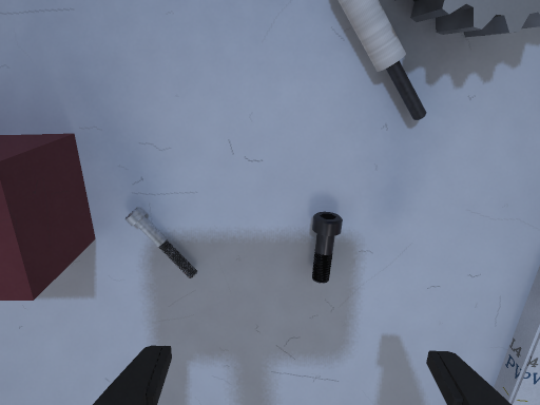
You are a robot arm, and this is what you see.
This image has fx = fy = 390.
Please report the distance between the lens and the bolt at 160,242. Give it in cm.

Approximately 12.9 cm.

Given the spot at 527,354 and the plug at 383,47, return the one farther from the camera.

The spot at 527,354.

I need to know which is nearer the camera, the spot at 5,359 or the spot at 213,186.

The spot at 213,186.

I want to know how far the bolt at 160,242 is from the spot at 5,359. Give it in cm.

Approximately 8.6 cm.

